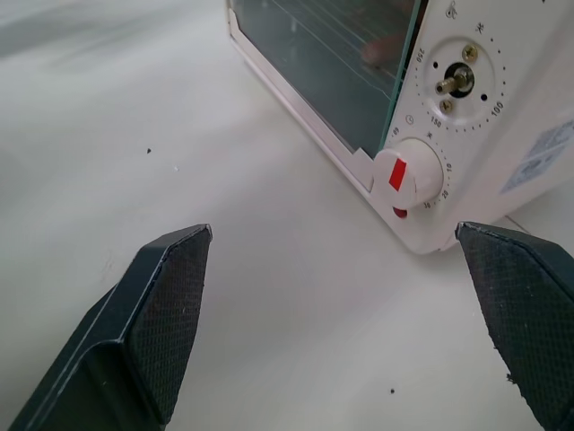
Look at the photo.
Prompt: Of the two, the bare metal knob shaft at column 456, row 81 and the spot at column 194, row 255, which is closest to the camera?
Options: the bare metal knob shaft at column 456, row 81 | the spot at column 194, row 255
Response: the spot at column 194, row 255

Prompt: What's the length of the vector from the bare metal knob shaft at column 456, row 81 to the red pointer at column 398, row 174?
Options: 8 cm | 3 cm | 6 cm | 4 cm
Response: 6 cm

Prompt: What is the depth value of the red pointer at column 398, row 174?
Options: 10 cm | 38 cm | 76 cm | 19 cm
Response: 19 cm

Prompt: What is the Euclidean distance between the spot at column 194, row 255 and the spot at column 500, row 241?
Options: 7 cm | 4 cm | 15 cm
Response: 7 cm

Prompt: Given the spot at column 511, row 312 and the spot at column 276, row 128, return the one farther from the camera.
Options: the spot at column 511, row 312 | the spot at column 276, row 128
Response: the spot at column 276, row 128

